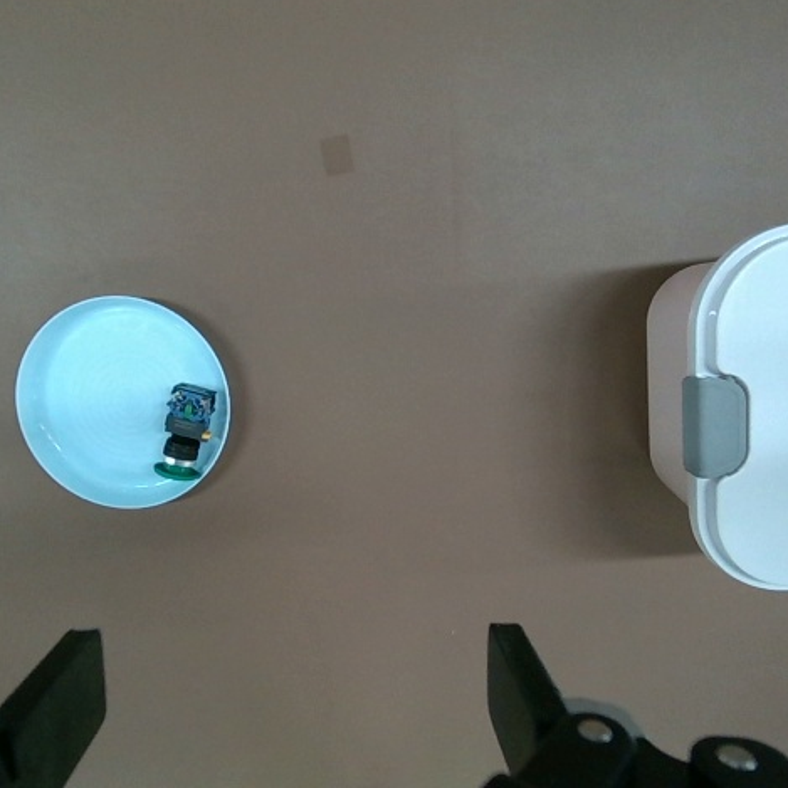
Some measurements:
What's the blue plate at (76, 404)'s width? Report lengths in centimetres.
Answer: Around 18.7 centimetres.
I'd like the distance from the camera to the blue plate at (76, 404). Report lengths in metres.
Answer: Around 0.572 metres.
